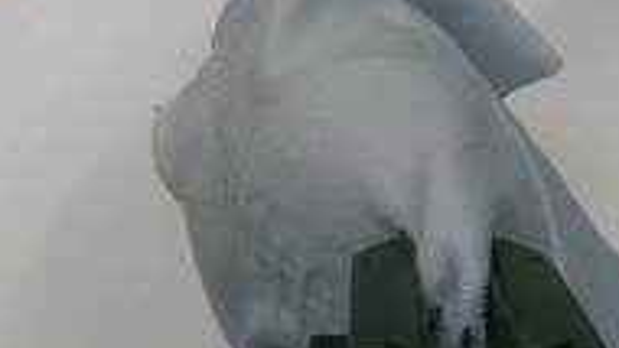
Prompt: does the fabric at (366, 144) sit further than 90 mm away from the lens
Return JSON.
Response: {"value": true}

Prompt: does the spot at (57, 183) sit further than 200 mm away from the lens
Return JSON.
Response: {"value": true}

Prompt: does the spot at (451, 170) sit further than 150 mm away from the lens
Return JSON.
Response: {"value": false}

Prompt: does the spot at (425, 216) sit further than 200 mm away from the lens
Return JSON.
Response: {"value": false}

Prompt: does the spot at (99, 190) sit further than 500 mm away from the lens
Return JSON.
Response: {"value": false}

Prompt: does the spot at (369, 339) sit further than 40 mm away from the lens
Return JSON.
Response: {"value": true}

